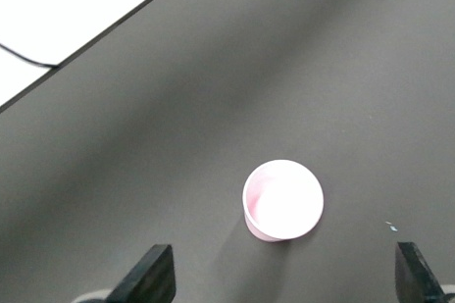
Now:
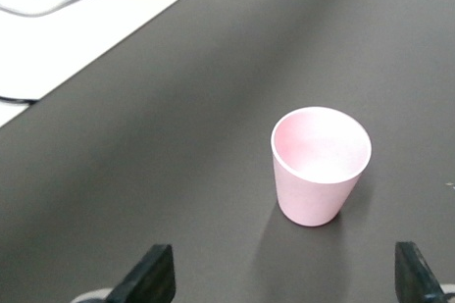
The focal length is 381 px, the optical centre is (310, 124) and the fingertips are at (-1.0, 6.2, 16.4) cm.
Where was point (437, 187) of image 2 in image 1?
[378, 225]
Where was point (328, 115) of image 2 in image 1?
[291, 170]
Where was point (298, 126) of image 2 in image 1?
[265, 182]
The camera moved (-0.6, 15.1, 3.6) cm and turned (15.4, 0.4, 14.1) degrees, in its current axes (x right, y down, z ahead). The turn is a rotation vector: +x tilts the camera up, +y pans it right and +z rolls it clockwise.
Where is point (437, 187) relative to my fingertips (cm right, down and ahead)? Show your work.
In image 1: (378, 225)
Lens distortion: small
Corrected for the turn = (378, 225) rotated by (-15.4, -0.4, -14.1) degrees = (421, 322)
Disparity in y = 322 − 187 = 135 px
Pixels from centre = 322 − 124 = 198 px
Depth = (focal length × move down − pixels from centre × move ahead) ÷ disparity = (381 × 15.1 − 198 × 3.6) ÷ 135 = (5753.1 − 712.8) ÷ 135 = 5040.3 ÷ 135 = 37.3 cm
Right of the camera = (x − centre x) × depth ÷ focal length = (437 − 310) × 37.3 ÷ 381 = 12.4 cm
Down from the camera = (y − centre y) × depth ÷ focal length = (187 − 124) × 37.3 ÷ 381 = 6.2 cm
Offset = (right, down, depth) − fingertips = (12.4, 6.2, 37.3) − (-1.0, 6.2, 16.4) = (13.4, 0.0, 20.9) cm
Between the fingers? no
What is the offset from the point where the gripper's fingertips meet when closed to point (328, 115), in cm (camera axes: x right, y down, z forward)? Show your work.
In image 1: (291, 170)
Lens distortion: small
Corrected for the turn = (291, 170) rotated by (-15.4, -0.4, -14.1) degrees = (313, 283)
Disparity in y = 283 − 115 = 168 px
Pixels from centre = 283 − 124 = 159 px
Depth = (focal length × move down − pixels from centre × move ahead) ÷ disparity = (381 × 15.1 − 159 × 3.6) ÷ 168 = (5753.1 − 572.4) ÷ 168 = 5180.7 ÷ 168 = 30.8 cm
Right of the camera = (x − centre x) × depth ÷ focal length = (328 − 310) × 30.8 ÷ 381 = 1.5 cm
Down from the camera = (y − centre y) × depth ÷ focal length = (115 − 124) × 30.8 ÷ 381 = -0.7 cm
Offset = (right, down, depth) − fingertips = (1.5, -0.7, 30.8) − (-1.0, 6.2, 16.4) = (2.5, -6.9, 14.4) cm
Between the fingers? no
